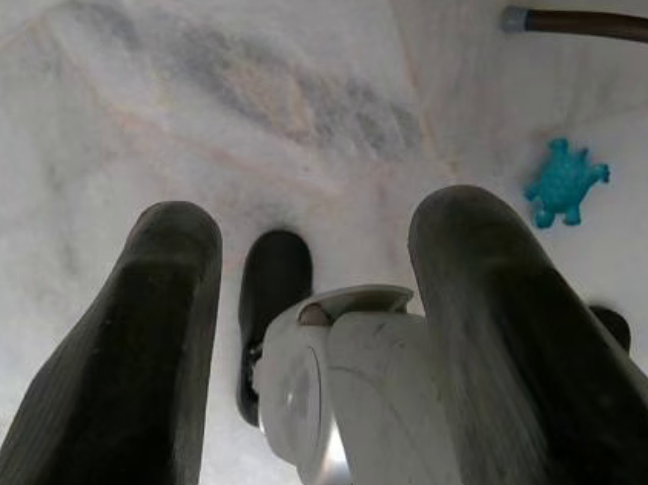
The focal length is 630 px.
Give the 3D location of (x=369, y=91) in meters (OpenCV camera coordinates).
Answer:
(0.046, -0.156, 0.638)

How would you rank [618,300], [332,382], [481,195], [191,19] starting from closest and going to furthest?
[481,195] < [332,382] < [191,19] < [618,300]

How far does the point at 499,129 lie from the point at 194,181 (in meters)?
0.320

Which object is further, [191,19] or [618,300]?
[618,300]

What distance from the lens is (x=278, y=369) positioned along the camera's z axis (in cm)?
37.0

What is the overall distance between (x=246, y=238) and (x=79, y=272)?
174 millimetres

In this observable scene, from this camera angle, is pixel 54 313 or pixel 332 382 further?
pixel 54 313

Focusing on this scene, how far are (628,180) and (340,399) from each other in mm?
524

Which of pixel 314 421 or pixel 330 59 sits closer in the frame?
pixel 314 421

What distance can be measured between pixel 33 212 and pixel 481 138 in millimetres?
466

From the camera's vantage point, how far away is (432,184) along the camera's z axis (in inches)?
25.66

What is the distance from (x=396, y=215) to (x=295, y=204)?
10.5 cm

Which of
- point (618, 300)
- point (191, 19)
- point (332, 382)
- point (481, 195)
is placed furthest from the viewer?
point (618, 300)

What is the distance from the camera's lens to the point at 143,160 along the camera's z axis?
0.620 m

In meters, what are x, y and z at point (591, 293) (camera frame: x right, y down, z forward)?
(0.278, 0.053, 0.677)

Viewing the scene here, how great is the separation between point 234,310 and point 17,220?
0.786ft

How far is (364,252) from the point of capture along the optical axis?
2.132 feet

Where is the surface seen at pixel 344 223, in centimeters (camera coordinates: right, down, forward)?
(2.0, -2.0, 64.6)

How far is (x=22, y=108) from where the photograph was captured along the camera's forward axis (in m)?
0.602

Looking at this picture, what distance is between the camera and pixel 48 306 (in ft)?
2.045

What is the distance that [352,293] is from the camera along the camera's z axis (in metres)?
0.337

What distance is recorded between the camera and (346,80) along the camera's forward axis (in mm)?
634

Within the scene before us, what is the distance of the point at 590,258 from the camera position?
67.3 centimetres
